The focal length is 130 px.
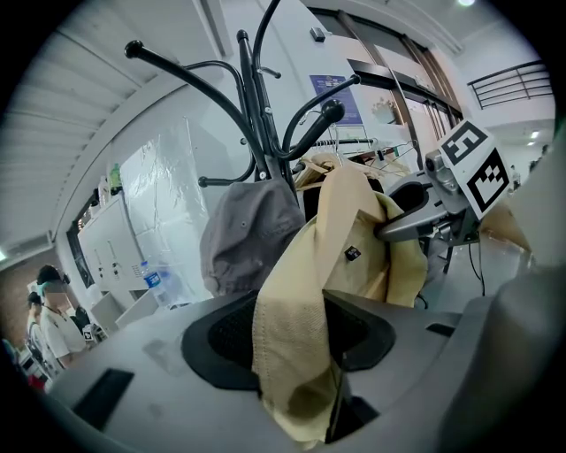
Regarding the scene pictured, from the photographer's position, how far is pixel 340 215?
10.8cm

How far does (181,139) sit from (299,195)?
2.267 feet

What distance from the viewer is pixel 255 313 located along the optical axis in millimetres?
68

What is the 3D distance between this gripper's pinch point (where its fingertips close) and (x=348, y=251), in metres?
0.06

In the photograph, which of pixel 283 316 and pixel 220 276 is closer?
pixel 283 316

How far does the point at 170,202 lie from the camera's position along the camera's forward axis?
0.38m

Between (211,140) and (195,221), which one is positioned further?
(211,140)

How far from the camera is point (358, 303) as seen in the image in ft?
0.20

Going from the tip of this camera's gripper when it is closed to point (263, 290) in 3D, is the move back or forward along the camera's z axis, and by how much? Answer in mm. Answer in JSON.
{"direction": "back", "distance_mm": 35}

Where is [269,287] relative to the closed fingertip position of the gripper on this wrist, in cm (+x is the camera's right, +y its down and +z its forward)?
(-1.8, -1.7, -3.4)

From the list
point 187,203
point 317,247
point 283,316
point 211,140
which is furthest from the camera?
point 211,140

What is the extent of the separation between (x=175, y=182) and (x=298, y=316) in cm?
52.4

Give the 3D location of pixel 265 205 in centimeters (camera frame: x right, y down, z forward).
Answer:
(-2.3, -2.4, 15.5)

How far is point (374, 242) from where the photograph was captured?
144mm

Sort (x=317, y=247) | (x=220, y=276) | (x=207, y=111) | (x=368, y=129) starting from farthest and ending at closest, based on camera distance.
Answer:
(x=368, y=129) → (x=207, y=111) → (x=220, y=276) → (x=317, y=247)

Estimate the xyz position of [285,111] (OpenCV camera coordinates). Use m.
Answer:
(-0.002, -0.773, 0.731)

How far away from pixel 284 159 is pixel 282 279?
0.15 metres

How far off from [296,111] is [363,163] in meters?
0.58

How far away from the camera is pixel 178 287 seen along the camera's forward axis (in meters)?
0.45

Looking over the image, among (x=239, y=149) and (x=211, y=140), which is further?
(x=239, y=149)

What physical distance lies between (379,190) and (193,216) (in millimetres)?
780

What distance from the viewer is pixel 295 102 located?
719 mm

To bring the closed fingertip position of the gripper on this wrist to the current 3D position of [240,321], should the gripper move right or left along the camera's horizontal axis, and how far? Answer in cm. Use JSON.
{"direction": "left", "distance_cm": 3.2}

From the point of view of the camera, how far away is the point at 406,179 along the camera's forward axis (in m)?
0.17

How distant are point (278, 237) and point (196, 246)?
1.311 ft

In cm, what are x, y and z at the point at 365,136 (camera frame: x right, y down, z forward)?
(58.1, -65.0, 77.6)

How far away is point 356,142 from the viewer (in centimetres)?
63.1
